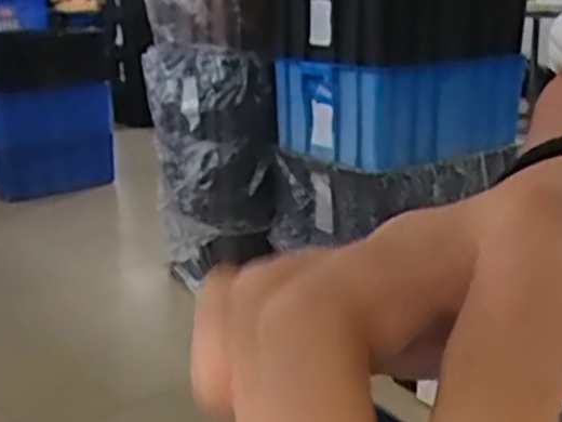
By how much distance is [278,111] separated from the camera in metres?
1.901

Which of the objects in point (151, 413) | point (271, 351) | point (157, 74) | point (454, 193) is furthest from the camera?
point (157, 74)

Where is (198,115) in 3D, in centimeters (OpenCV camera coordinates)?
(-20.9, -24.2, 196.7)

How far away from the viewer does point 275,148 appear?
6.445 feet

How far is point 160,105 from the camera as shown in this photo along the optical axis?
6.643 ft

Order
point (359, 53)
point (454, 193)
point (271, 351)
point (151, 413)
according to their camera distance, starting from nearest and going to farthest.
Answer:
point (271, 351) → point (151, 413) → point (359, 53) → point (454, 193)

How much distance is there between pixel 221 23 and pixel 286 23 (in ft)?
0.558

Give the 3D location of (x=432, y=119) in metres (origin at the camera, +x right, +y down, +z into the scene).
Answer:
(0.334, -0.201, 1.727)

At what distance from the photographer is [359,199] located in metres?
1.740

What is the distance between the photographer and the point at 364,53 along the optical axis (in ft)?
5.337

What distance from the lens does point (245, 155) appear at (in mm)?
1949

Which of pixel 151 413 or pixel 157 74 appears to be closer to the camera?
pixel 151 413

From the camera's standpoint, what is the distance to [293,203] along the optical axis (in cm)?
188.1

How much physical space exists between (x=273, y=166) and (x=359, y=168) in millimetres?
304

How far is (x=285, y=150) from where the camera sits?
1892 mm

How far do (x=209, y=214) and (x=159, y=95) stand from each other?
33.8 centimetres

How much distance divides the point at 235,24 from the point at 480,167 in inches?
26.65

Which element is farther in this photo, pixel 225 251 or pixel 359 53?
pixel 225 251

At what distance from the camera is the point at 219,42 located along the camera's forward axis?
1.850 meters

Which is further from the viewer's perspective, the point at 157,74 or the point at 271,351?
the point at 157,74

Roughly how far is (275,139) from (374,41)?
0.441 metres

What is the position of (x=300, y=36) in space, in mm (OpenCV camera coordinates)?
(46, -402, 1797)

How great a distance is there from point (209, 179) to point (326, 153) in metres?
0.325
